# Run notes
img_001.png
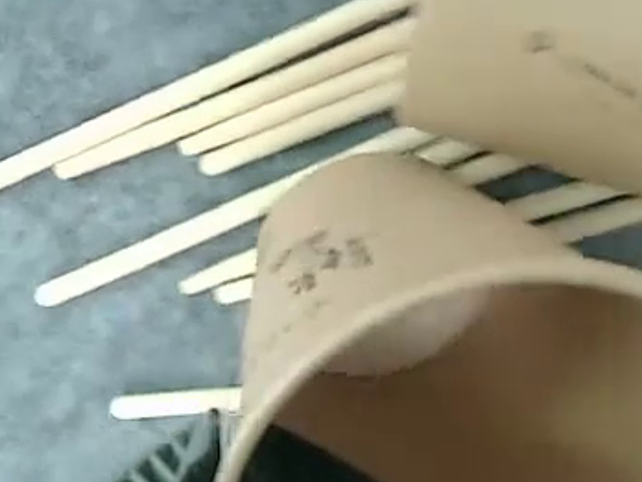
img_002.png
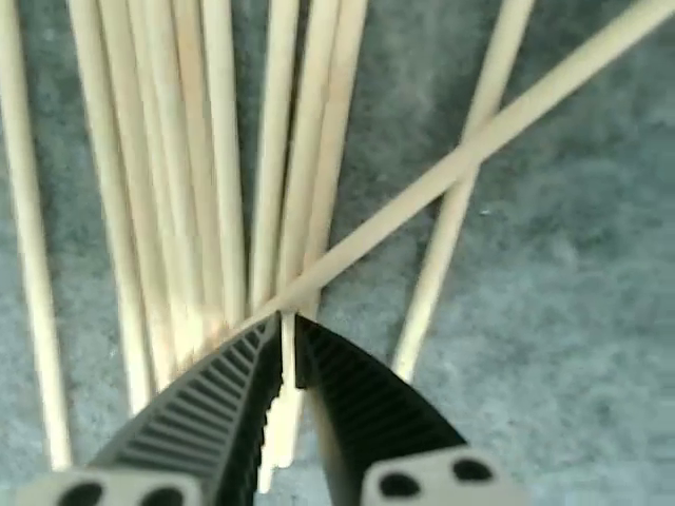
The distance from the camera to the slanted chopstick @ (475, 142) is 109 millimetres.
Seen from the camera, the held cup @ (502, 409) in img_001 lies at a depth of 160 millimetres.
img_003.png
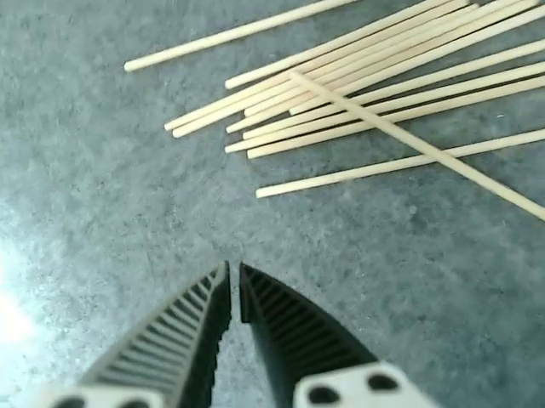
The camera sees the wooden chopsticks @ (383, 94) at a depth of 226 millimetres.
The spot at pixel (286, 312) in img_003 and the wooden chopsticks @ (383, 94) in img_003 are 167 millimetres apart.
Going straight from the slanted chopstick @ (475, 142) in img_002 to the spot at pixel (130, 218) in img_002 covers 87 millimetres.
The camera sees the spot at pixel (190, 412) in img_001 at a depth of 193 millimetres.
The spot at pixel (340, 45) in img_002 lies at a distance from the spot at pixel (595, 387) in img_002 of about 113 millimetres.
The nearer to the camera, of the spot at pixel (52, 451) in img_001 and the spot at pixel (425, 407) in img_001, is the spot at pixel (425, 407) in img_001.
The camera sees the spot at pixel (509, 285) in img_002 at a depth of 123 millimetres.
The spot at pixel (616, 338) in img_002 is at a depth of 127 millimetres.
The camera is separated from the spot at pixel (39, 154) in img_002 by 118 millimetres.
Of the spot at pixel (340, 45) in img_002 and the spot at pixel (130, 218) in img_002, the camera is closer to the spot at pixel (340, 45) in img_002.
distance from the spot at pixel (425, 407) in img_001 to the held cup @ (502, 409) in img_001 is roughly 18 millimetres
